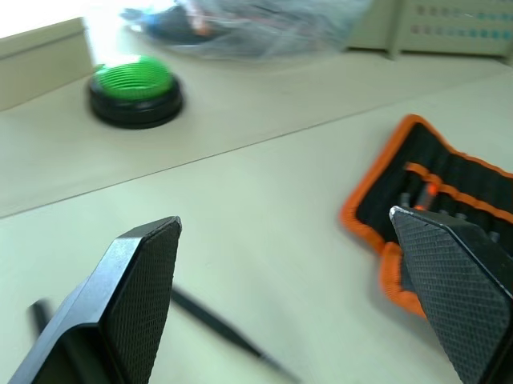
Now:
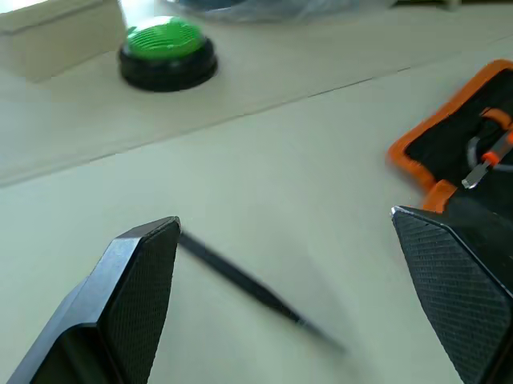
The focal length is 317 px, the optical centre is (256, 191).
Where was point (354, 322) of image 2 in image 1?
[306, 354]
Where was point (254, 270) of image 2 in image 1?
[220, 310]
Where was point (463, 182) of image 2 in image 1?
hidden
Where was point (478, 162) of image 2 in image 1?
hidden
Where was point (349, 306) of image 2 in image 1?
[302, 340]
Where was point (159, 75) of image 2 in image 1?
[129, 114]
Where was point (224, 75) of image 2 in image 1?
[191, 114]
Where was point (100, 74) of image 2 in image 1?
[66, 106]
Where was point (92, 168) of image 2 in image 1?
[62, 208]
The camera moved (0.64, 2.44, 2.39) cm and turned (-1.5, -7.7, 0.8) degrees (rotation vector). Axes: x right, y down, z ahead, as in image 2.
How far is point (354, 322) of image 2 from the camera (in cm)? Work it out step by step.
Same point in image 1: (306, 354)
Lens distortion: small
Corrected for the turn = (306, 354) rotated by (1.5, 7.7, -0.8) degrees = (352, 348)
Disparity in y = 348 − 322 = 26 px
Pixels from centre = 348 − 191 = 157 px
Depth = (focal length × move down − pixels from centre × move ahead) ÷ disparity = (317 × 2.44 − 157 × 2.39) ÷ 26 = (773.48 − 375.23) ÷ 26 = 398.25 ÷ 26 = 15.3 cm
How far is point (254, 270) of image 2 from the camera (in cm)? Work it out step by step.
Same point in image 1: (220, 310)
Lens distortion: small
Corrected for the turn = (220, 310) rotated by (1.5, 7.7, -0.8) degrees = (264, 300)
Disparity in y = 300 − 270 = 30 px
Pixels from centre = 300 − 191 = 109 px
Depth = (focal length × move down − pixels from centre × move ahead) ÷ disparity = (317 × 2.44 − 109 × 2.39) ÷ 30 = (773.48 − 260.51) ÷ 30 = 512.97 ÷ 30 = 17.1 cm
